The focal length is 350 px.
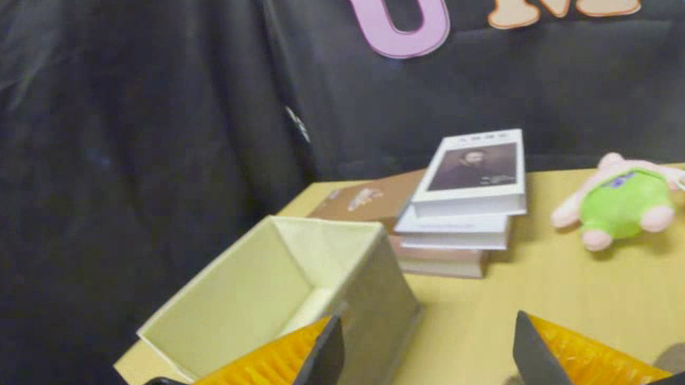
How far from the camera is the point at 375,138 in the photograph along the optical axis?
1078 millimetres

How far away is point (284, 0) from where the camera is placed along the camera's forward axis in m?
0.959

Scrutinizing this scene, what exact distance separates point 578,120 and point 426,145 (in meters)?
0.443

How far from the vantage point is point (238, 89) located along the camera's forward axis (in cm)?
98.0

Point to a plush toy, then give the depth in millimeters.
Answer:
(625,200), 348 millimeters

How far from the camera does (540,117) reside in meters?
0.744

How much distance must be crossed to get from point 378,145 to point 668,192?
0.856 m

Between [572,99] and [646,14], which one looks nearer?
[646,14]

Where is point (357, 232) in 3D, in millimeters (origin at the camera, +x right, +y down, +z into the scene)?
(16, 52, 387)

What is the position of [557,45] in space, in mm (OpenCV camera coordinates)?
(470, -398, 619)

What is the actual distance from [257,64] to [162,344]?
0.923 meters

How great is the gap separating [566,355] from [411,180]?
0.588 m

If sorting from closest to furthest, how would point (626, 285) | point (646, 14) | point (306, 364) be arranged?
point (306, 364)
point (626, 285)
point (646, 14)

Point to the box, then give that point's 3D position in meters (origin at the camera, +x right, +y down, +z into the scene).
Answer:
(275, 300), at (-0.107, 0.180, 0.489)

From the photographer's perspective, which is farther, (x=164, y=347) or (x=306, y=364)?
(x=164, y=347)

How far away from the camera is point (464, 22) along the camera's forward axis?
72.1 centimetres

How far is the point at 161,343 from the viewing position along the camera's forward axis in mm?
338

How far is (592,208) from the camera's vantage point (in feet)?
1.288

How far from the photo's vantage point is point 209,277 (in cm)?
41.2
